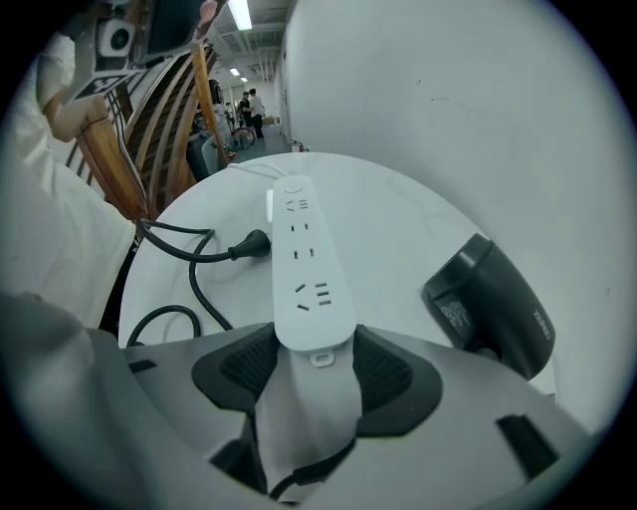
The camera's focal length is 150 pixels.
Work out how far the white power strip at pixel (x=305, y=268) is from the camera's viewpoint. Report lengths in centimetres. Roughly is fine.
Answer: 10 centimeters
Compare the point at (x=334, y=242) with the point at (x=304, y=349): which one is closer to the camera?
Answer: the point at (x=304, y=349)
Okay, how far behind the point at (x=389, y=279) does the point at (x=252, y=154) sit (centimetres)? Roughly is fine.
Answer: 209 centimeters
